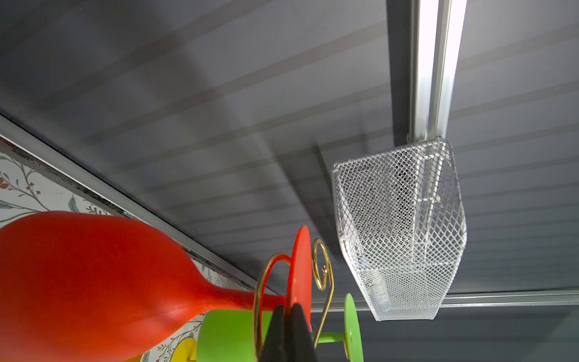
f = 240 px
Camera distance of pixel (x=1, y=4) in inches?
7.9 inches
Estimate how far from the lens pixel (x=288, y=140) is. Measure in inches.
12.1 inches
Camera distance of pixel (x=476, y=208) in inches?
15.8 inches
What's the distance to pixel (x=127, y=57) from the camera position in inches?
9.2 inches
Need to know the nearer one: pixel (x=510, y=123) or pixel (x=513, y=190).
pixel (x=510, y=123)
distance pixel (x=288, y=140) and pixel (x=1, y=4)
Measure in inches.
11.1 inches
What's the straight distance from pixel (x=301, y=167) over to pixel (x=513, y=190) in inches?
12.5 inches
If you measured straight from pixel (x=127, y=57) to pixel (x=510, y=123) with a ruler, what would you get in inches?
16.2 inches
